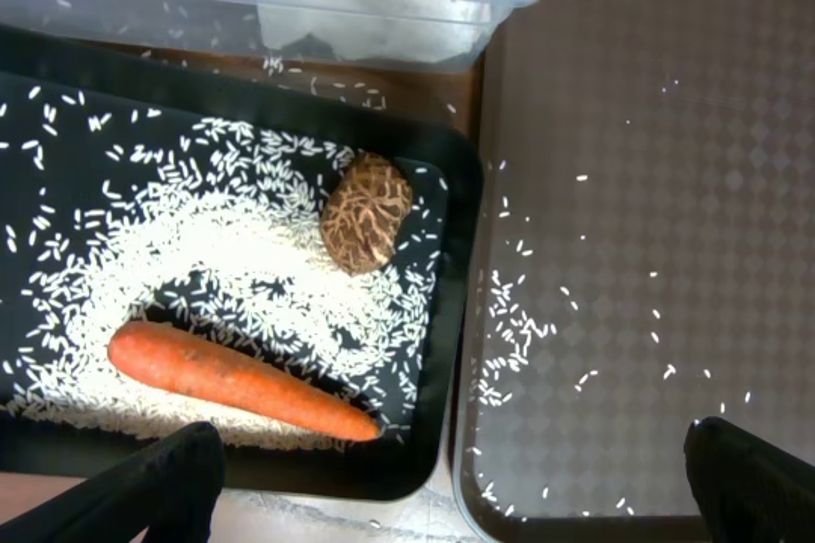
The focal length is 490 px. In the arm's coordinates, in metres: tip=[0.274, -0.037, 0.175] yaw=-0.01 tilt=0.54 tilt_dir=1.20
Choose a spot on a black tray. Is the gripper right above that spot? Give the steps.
Black tray: at (378, 472)
Going straight down, the gripper lands at: (384, 347)
Gap right in the picture ≈ -0.003 m
Gap up in the picture ≈ -0.066 m
Picture right, in the arm's axes = (cos(yaw), sin(yaw)) = (cos(-0.01), sin(-0.01)) = (1.000, -0.010)
Picture up, in the arm's axes = (-sin(yaw), cos(yaw)) = (0.010, 1.000)
Move = gap right × picture right + gap up × picture up = -0.003 × (1.000, -0.010) + (-0.066) × (0.010, 1.000) = (-0.004, -0.066) m
Target = tip + move = (0.274, -0.037) + (-0.004, -0.066) = (0.270, -0.103) m
Length of the move = √((-0.004)² + (-0.066)²) = 0.066 m
Lined up (within 0.02 m)? 0.066 ≥ 0.02, so no
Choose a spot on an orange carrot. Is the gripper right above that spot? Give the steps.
Orange carrot: at (159, 355)
Going straight down, the gripper lands at: (384, 347)
Gap right in the picture ≈ -0.107 m
Gap up in the picture ≈ 0.000 m
Picture right, in the arm's axes = (cos(yaw), sin(yaw)) = (cos(-0.01), sin(-0.01)) = (1.000, -0.010)
Picture up, in the arm's axes = (-sin(yaw), cos(yaw)) = (0.010, 1.000)
Move = gap right × picture right + gap up × picture up = -0.107 × (1.000, -0.010) + 0.000 × (0.010, 1.000) = (-0.107, 0.001) m
Target = tip + move = (0.274, -0.037) + (-0.107, 0.001) = (0.167, -0.036) m
Length of the move = √((-0.107)² + 0.001²) = 0.107 m
Lined up (within 0.02 m)? 0.107 ≥ 0.02, so no
